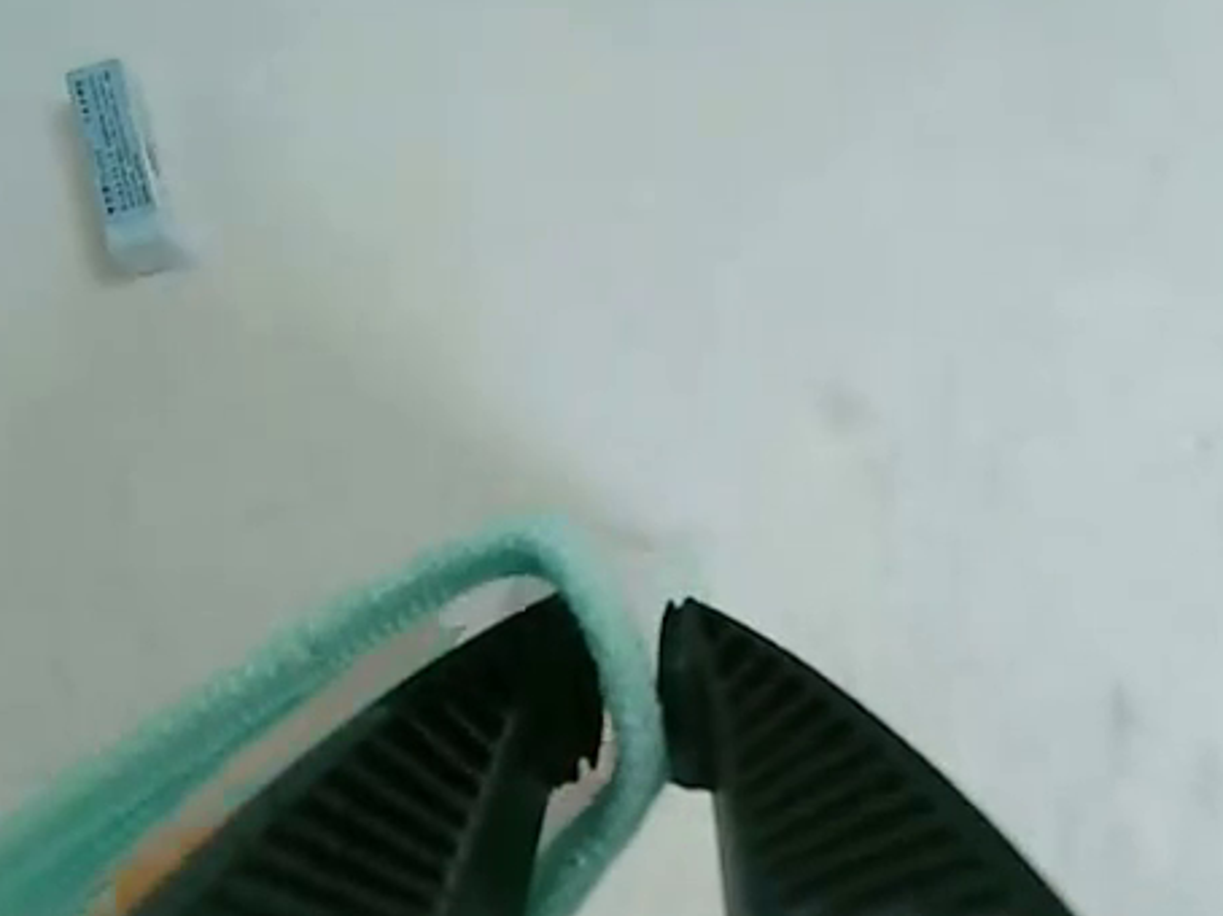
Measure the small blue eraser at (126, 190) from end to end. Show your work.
Real size ≈ 6.3 cm
Endpoints: (91, 66), (150, 273)
Size in pixels = √((150 − 91)² + (273 − 66)²) = 215 px
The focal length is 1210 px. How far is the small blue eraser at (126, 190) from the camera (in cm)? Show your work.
Depth = focal length × real size / size in pixels = 1210 × 6.3 / 215 = 35.5 cm
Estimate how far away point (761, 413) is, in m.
0.332
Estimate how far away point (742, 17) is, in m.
0.359
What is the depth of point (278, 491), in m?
0.327
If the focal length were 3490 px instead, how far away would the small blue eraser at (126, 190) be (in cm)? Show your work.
Depth = focal length × real size / size in pixels = 3490 × 6.3 / 215 = 102.3 cm
